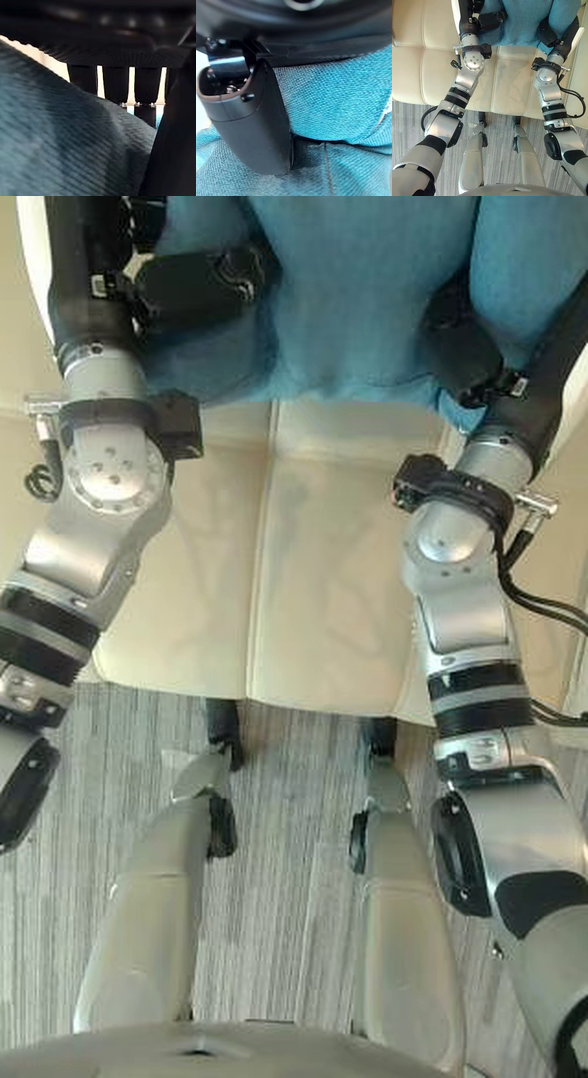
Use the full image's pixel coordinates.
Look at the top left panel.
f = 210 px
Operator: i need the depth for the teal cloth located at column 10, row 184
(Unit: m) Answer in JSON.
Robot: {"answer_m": 0.065}
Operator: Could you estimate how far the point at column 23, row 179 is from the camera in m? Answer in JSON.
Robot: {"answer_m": 0.067}
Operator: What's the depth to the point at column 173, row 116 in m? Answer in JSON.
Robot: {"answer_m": 0.059}
